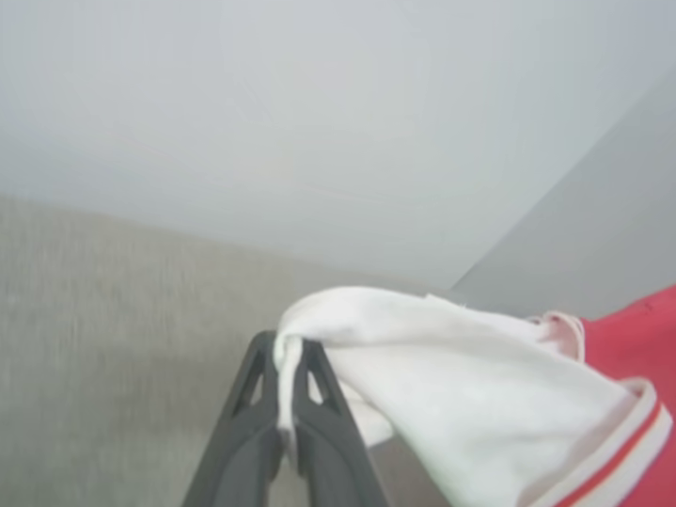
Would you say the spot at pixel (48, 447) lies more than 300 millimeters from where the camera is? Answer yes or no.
no

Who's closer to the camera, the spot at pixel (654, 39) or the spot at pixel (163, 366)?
the spot at pixel (163, 366)

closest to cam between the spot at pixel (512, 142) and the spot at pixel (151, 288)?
the spot at pixel (151, 288)

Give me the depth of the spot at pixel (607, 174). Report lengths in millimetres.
590 millimeters

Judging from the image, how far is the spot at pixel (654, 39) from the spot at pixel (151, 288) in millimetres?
524 millimeters

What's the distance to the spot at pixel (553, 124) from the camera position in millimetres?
519 millimeters

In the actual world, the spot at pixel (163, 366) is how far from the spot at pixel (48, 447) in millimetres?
59 millimeters

